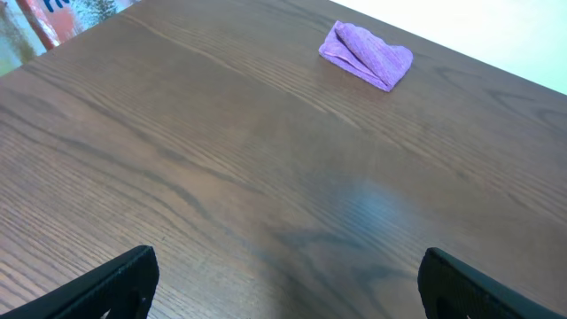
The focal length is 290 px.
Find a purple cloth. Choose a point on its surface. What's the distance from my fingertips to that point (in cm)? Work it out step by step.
Where the fingertips would meet: pixel (282, 261), depth ≈ 9.5 cm
Purple cloth: pixel (376, 61), depth ≈ 51.7 cm
Ahead = object depth - fingertip depth = 51.7 - 9.5 = 42.2 cm
Right of the fingertips ≈ 16.6 cm
Down from the fingertips ≈ -21.1 cm
Straight-line distance = √(ahead² + right² + down²) = √(42.2² + 16.6² + (-21.1)²) = 50.0 cm
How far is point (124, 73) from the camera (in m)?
0.47
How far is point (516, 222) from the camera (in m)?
0.40
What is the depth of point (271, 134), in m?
0.44
